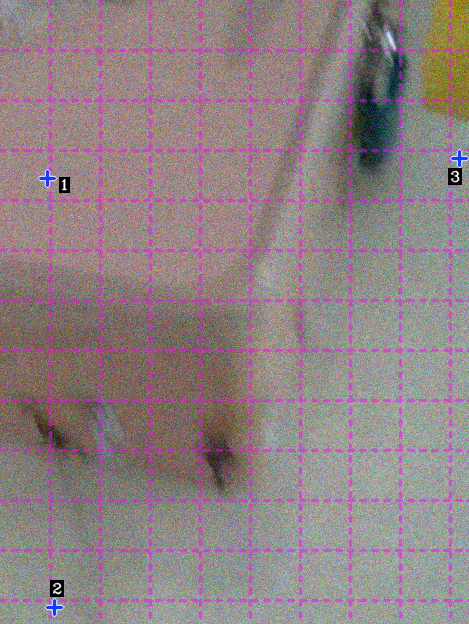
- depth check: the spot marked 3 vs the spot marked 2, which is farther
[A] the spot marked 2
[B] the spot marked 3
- B
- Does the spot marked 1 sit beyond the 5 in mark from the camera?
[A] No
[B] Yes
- B
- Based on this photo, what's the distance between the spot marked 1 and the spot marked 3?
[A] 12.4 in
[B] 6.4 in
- B
